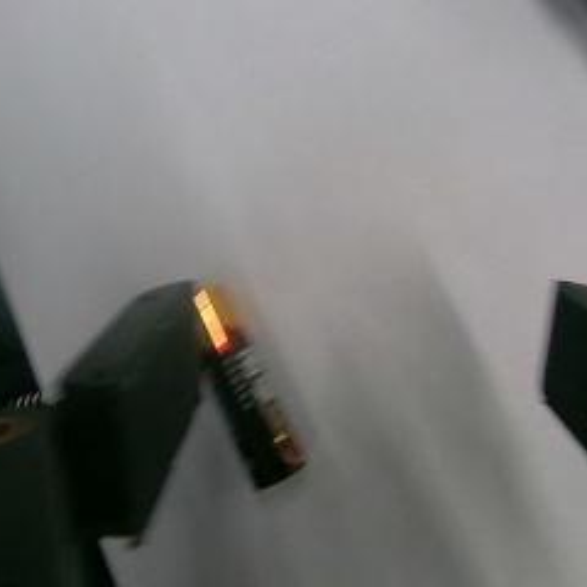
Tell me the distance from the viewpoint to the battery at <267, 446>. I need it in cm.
I'd say 12.7 cm.

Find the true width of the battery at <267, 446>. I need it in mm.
I'd say 12 mm.

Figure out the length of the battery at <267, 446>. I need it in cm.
around 4.9 cm

